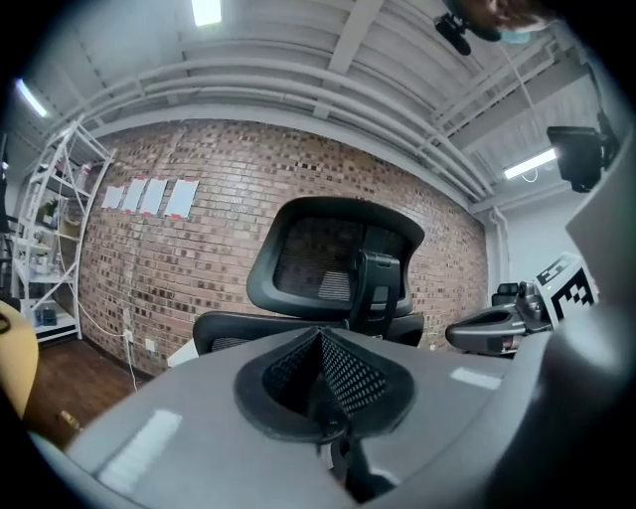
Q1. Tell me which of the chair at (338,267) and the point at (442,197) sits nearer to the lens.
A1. The chair at (338,267)

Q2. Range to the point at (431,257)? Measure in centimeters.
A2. 137.1 cm

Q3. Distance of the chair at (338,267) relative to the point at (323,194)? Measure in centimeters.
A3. 100.7 cm

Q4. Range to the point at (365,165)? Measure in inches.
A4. 50.1 in

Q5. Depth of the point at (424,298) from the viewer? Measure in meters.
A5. 1.287 m

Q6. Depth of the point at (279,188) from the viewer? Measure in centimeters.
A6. 102.6 cm

